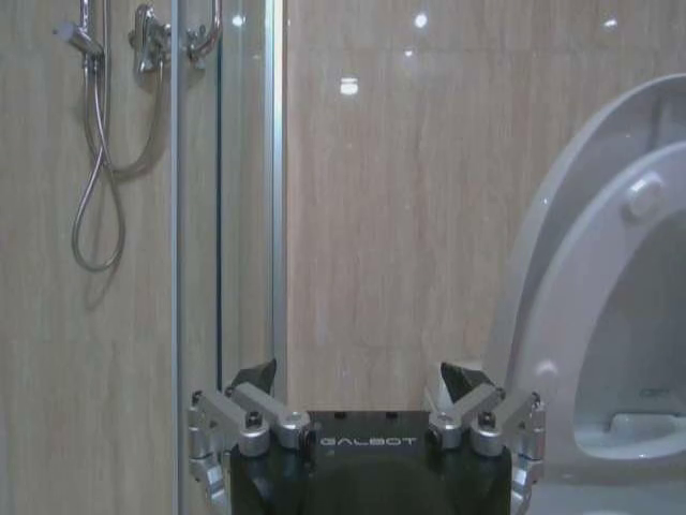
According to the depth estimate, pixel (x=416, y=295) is 89cm from the camera.
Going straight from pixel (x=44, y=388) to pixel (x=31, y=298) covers 18cm.
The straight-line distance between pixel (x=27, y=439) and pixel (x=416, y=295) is 101cm.
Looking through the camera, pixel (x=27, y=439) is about 87cm away.
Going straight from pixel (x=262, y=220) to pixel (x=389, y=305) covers 35cm.
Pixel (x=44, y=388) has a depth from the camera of 88cm.
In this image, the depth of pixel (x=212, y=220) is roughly 49cm.
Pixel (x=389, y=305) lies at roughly 89cm from the camera.
